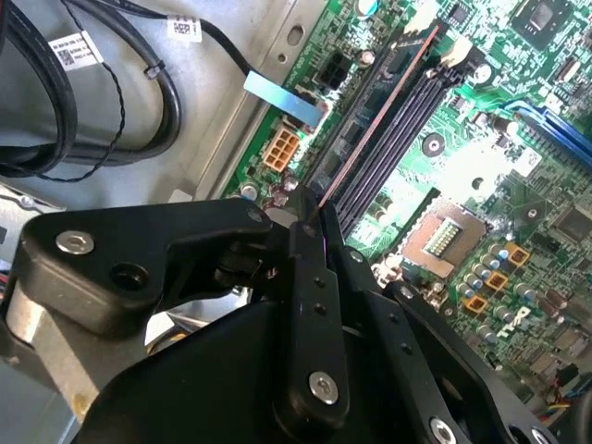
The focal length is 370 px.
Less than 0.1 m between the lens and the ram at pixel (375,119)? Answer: no
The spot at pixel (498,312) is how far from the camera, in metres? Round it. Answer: 0.23 m
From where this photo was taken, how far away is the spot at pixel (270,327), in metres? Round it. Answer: 0.08 m
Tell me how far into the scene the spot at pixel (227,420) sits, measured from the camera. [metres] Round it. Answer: 0.06 m
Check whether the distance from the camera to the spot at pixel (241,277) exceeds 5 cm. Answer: yes
